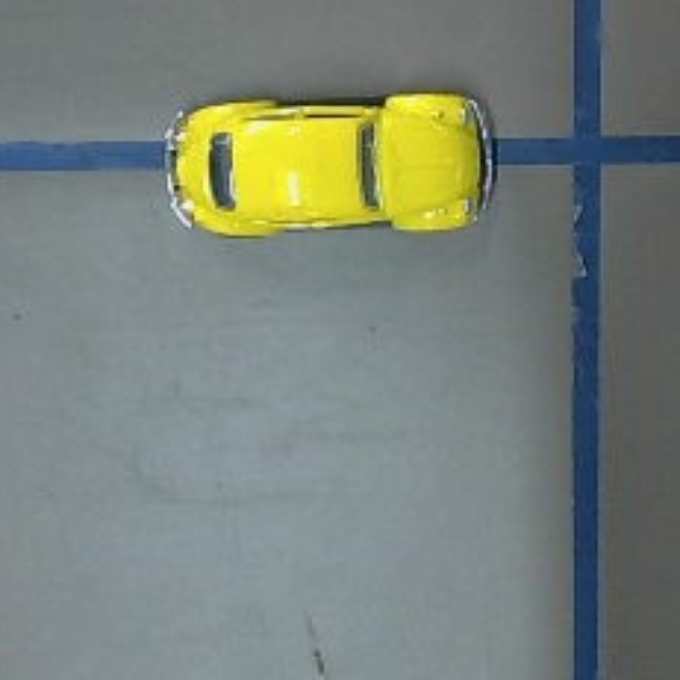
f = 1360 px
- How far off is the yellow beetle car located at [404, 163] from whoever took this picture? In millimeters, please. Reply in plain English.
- Along the camera's viewing axis, the yellow beetle car located at [404, 163] is 465 millimeters out.
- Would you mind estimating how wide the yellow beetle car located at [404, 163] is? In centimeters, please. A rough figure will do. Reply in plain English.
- The physical width of the yellow beetle car located at [404, 163] comes out to 4 centimeters.
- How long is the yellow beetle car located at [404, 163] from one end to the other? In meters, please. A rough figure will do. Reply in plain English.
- From one end to the other, the yellow beetle car located at [404, 163] is roughly 0.11 meters.
